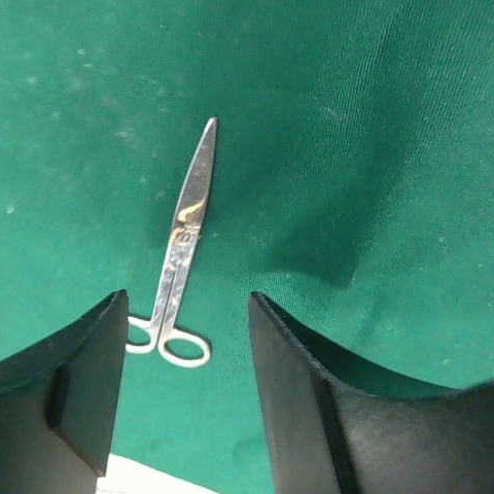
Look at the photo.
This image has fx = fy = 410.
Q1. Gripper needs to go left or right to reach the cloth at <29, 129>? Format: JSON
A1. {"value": "left"}

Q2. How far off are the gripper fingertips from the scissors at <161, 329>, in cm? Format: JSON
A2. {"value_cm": 5.4}

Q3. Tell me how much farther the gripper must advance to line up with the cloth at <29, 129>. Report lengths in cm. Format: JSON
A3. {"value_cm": 3.5}

